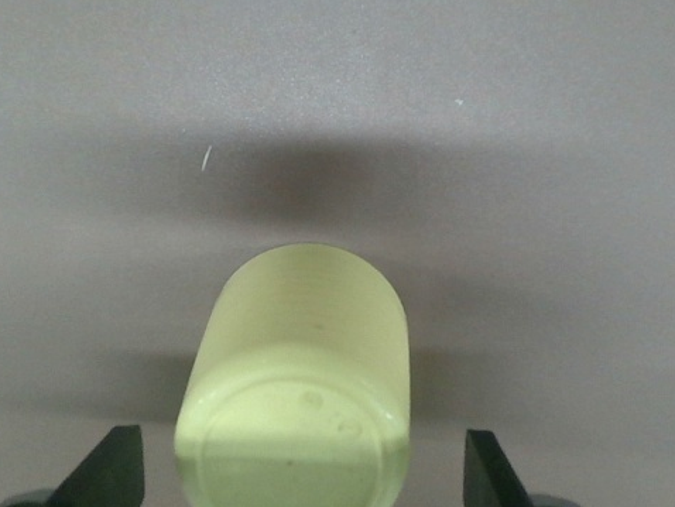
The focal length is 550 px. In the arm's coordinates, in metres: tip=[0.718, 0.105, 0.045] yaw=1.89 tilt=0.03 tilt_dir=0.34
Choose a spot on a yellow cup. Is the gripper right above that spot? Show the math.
Yellow cup: pixel (293, 445)
Going straight down, the gripper lands at: (309, 442)
Gap right in the picture ≈ -0.001 m
Gap up in the picture ≈ 0.019 m
Picture right, in the arm's axes = (cos(yaw), sin(yaw)) = (cos(1.89), sin(1.89)) = (-0.314, 0.949)
Picture up, in the arm's axes = (-sin(yaw), cos(yaw)) = (-0.949, -0.314)
Move = gap right × picture right + gap up × picture up = -0.001 × (-0.314, 0.949) + 0.019 × (-0.949, -0.314) = (-0.018, -0.007) m
Goal = tip + move = (0.718, 0.105) + (-0.018, -0.007) = (0.700, 0.098) m
Distance to move = √((-0.018)² + (-0.007)²) = 0.019 m
Lined up (within 0.02 m)? 0.019 < 0.02, so yes
